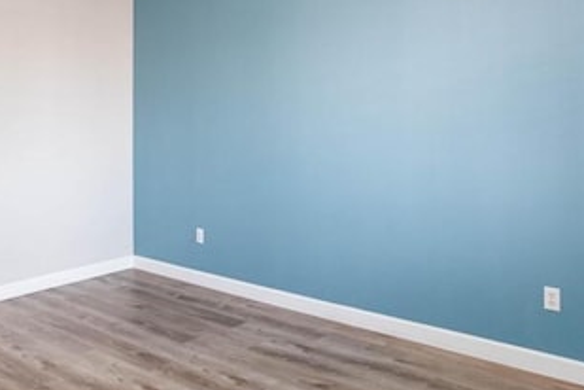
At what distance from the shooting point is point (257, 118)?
162 inches

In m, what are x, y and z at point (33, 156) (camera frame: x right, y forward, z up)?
(-2.02, 4.13, 0.30)

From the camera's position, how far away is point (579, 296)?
306 cm

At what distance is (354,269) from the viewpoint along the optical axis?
3.77 meters

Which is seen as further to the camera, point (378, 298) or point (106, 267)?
point (106, 267)

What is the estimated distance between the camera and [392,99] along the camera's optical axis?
3476mm

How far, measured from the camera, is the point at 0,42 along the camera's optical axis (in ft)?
12.4

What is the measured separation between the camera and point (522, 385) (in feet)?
10.1

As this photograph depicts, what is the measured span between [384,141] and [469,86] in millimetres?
603

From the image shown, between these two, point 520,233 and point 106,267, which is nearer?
point 520,233

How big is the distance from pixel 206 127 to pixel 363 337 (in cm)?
194

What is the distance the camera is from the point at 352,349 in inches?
136

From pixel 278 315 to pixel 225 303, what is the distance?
43 centimetres

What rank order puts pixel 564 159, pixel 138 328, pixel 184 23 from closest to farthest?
pixel 564 159 → pixel 138 328 → pixel 184 23

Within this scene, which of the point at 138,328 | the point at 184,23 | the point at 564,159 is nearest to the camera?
the point at 564,159

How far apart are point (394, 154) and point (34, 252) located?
281cm

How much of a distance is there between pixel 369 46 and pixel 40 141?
2.61 m

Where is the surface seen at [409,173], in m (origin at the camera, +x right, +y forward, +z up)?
(0.69, 3.47, 0.15)

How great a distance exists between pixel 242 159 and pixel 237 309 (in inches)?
42.5

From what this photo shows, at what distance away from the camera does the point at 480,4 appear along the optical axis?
123 inches

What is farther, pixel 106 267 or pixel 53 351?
pixel 106 267

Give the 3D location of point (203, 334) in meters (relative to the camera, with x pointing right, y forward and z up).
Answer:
(-0.58, 3.60, -0.85)

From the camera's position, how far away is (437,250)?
3441 mm
